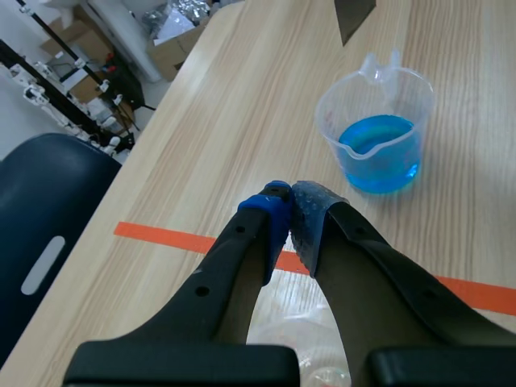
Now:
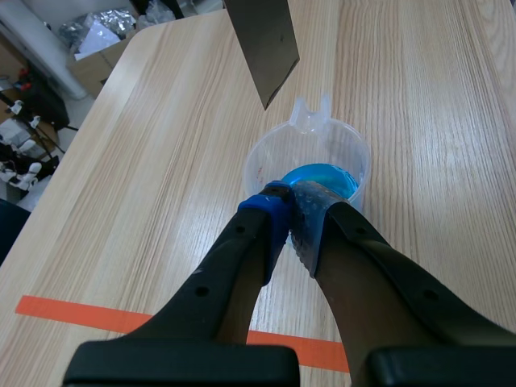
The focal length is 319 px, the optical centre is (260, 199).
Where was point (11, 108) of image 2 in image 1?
[100, 86]
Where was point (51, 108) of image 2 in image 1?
[130, 89]
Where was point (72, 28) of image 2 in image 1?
[153, 16]
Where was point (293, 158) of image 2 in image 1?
[360, 107]
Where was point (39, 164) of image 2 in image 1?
[118, 138]
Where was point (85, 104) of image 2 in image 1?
[159, 86]
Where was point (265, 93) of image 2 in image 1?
[345, 31]
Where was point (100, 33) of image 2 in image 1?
[177, 20]
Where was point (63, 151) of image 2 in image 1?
[138, 129]
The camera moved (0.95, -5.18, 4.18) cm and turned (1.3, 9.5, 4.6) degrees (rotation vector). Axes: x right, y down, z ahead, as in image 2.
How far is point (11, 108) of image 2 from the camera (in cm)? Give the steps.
Same point in image 1: (100, 86)
Lens distortion: small
Corrected for the turn = (100, 86) rotated by (-1.3, -9.5, -4.6) degrees = (19, 99)
Disparity in y = 99 − 108 = -9 px, too small to triangulate
Estimated depth ≈ 139.4 cm
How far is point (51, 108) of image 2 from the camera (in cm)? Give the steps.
Same point in image 1: (130, 89)
Lens distortion: small
Corrected for the turn = (130, 89) rotated by (-1.3, -9.5, -4.6) degrees = (55, 101)
Disparity in y = 101 − 108 = -7 px, too small to triangulate
Estimated depth ≈ 184.4 cm
